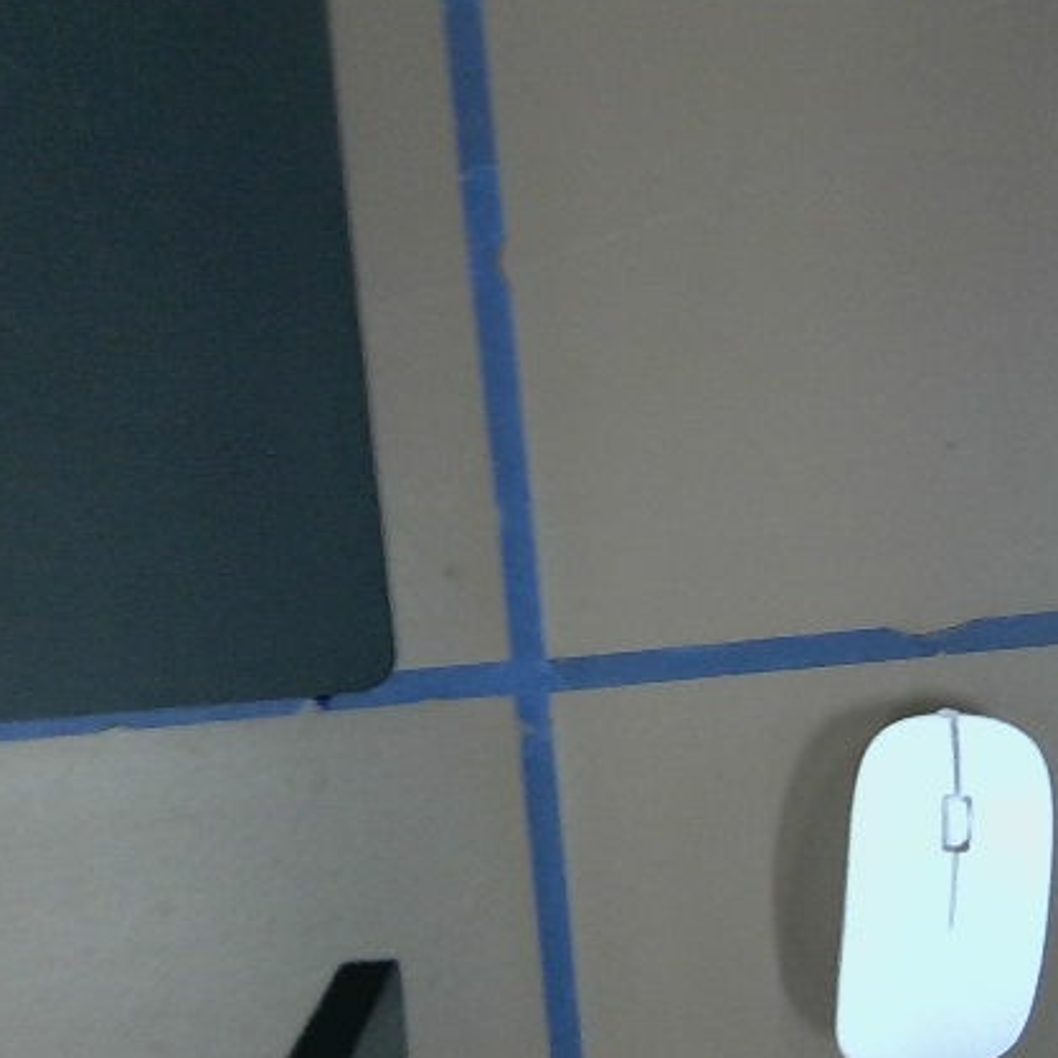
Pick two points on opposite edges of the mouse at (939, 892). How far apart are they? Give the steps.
True size ≈ 5.8 cm
Endpoints: (845, 885), (1049, 901)
Apparent size = √((1049 - 845)² + (901 - 885)²) = 205 px
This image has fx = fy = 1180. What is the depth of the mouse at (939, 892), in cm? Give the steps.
Depth = focal length · true size / apparent size = 1180 · 5.8 / 205 = 33.4 cm
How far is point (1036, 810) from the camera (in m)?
0.328
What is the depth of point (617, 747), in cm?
34.0
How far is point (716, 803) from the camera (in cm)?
34.5
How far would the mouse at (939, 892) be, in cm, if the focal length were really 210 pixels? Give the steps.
Depth = focal length · true size / apparent size = 210 · 5.8 / 205 = 5.9 cm
